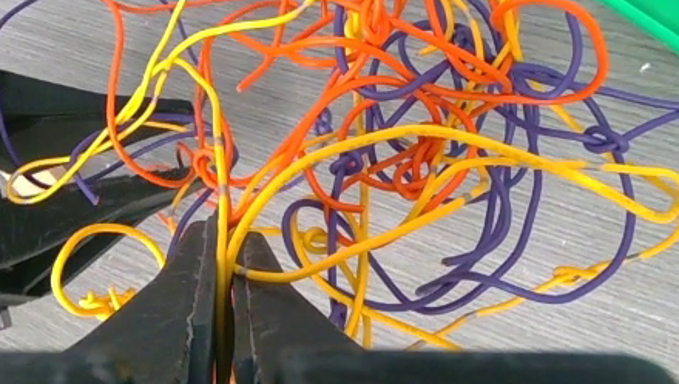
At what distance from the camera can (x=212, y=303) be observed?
0.098 meters

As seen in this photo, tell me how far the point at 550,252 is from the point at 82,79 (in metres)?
0.243

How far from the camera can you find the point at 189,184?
0.807 feet

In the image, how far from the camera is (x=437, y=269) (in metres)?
0.302

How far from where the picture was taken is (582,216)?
28.2 centimetres

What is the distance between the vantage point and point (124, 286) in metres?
0.352

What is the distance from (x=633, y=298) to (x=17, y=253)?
9.05 inches

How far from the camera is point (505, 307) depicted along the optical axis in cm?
28.3

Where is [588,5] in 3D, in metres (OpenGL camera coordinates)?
(0.094, 0.072, -0.268)

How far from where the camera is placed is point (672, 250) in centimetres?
27.5

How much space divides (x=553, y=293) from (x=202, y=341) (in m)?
0.228

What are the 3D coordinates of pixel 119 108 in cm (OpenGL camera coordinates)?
(-7.7, 2.9, -22.4)

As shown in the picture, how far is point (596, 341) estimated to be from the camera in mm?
288

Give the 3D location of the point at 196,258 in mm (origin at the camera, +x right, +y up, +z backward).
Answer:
(-26, -12, -117)

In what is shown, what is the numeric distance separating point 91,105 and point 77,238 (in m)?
0.046

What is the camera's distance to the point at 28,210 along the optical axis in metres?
0.183

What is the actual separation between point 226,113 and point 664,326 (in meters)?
0.204

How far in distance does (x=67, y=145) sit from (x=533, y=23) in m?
0.185
